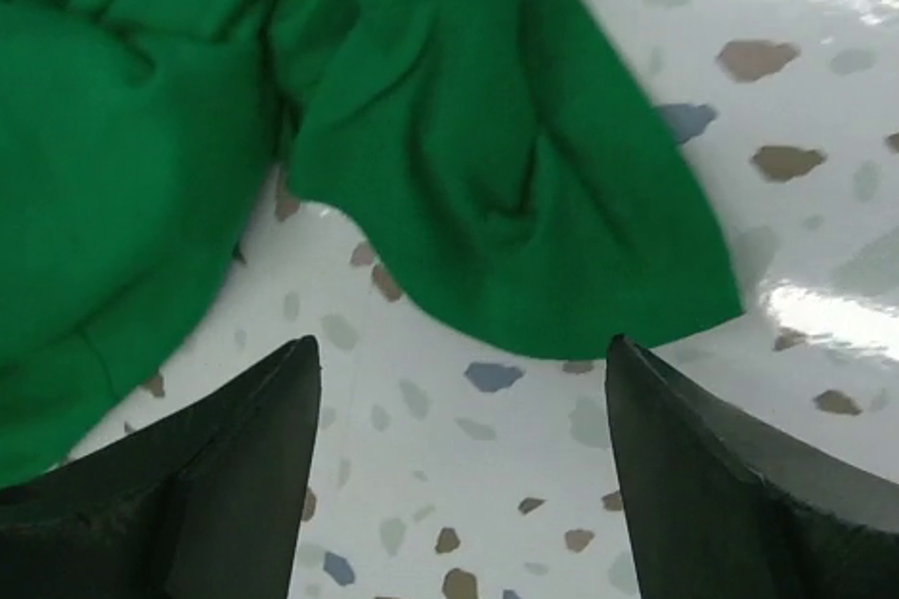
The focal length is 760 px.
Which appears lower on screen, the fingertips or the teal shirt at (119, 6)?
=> the fingertips
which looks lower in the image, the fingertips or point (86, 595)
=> point (86, 595)
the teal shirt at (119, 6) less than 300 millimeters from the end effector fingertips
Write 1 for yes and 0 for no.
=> 1
